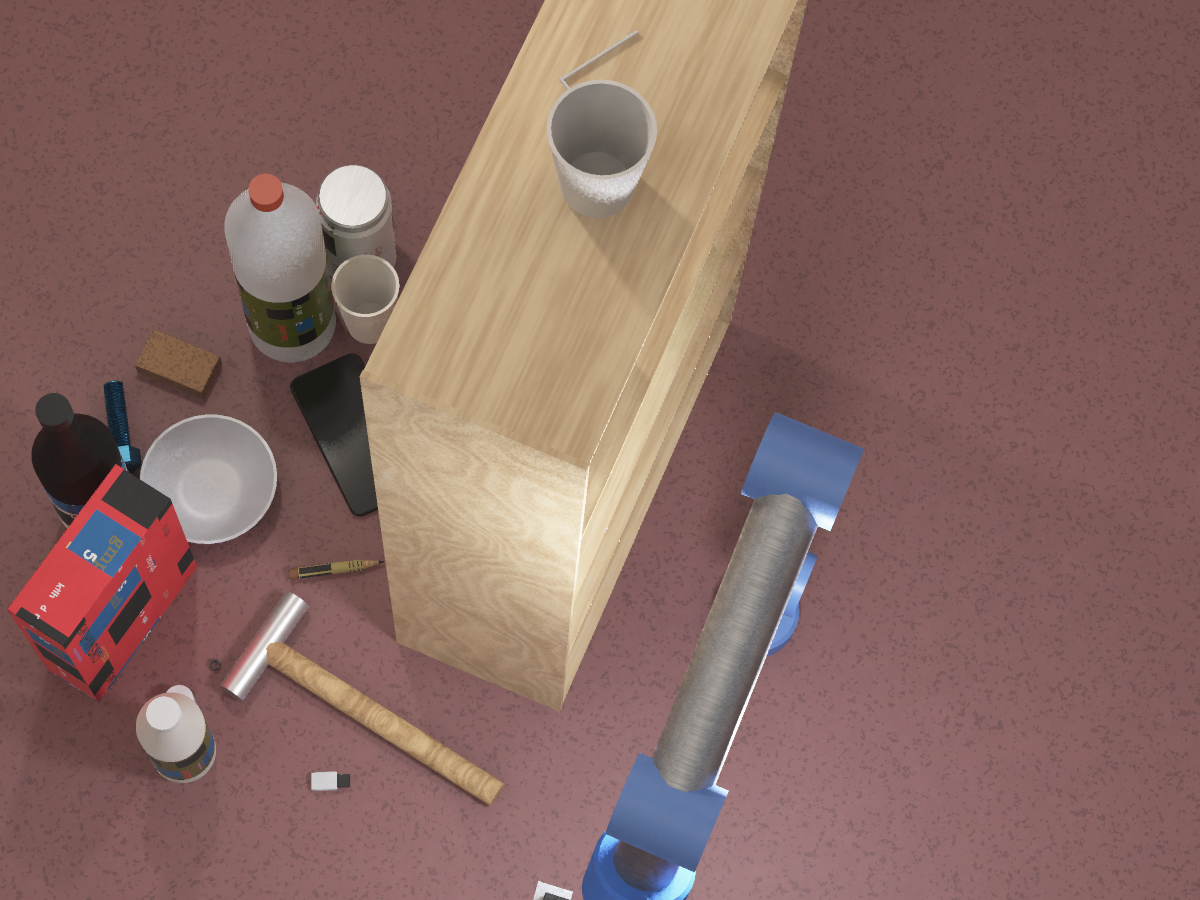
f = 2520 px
Does the bolt at <120, 424> lie beyond 10 ft of the camera? Return JSON.
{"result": false}
What depth would a depth sensor at the camera report for the hex key at <595, 59>? Measure in feet. Return JSON.
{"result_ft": 6.0}
Camera-to-hammer at <347, 699> range? Measure in feet. Return JSON.
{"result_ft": 7.8}
is the box at <178, 364> closer than 4 ft to the camera
Return JSON.
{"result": false}
What's the camera's distance to the spot at pixel <902, 109>? Measure in feet. Return JSON.
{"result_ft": 8.6}
Please identify which of the spot at pixel <757, 860> and the spot at pixel <831, 436> is nearest the camera. Return JSON.
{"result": "spot at pixel <831, 436>"}
Let me know the depth of the spot at pixel <702, 289>. Measure in feet. Return JSON.
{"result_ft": 7.1}
